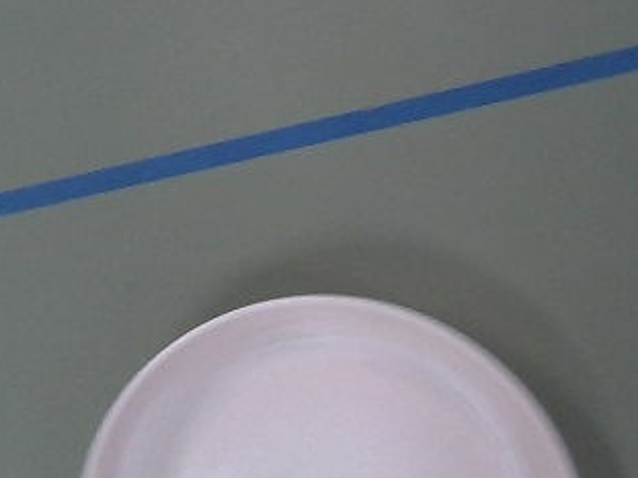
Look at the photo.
From where the picture was taken, the spot at (195,327) is about 38.6 cm away.
Straight-line distance, the spot at (56,286) to the spot at (593,74): 24.3 cm.
Seen from the camera, the spot at (56,286) lies at a depth of 41.8 cm.
